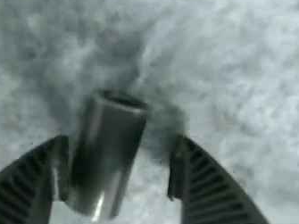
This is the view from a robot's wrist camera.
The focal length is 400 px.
The estimated length of the dark metal sleeve near (112, 118) is 3.9 cm.
The width across the dark metal sleeve near (112, 118) works out to 1.8 cm.
The z-distance from the camera to the dark metal sleeve near (112, 118) is 11.7 cm.
